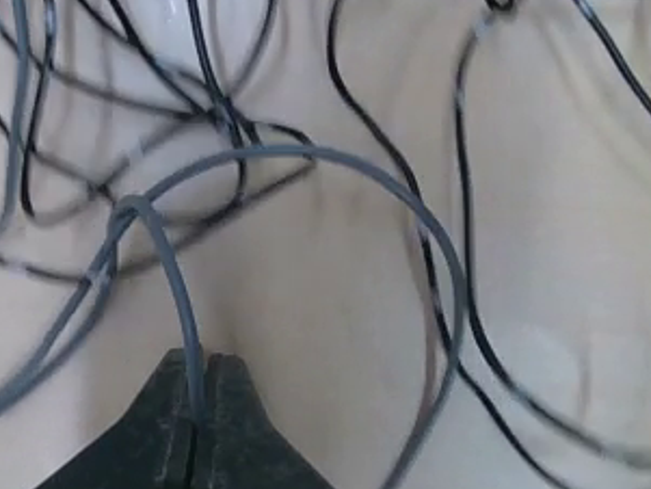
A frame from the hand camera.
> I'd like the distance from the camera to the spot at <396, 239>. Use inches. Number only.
5.9
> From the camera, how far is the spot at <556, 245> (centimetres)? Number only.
15.1
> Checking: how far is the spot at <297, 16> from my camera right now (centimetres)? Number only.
14.2
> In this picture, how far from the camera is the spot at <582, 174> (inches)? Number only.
5.9
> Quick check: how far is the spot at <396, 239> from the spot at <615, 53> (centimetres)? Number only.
4.7
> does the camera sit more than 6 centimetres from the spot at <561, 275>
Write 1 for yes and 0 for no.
1
